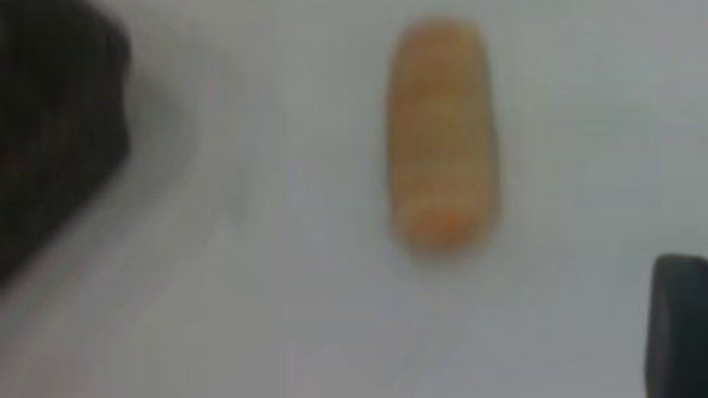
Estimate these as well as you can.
1. What horizontal direction, left or right, takes the bread to the basket at (49, 119) in this picture?
(A) left
(B) right
A
2. In terms of width, is the bread smaller than 4cm?
(A) No
(B) Yes
A
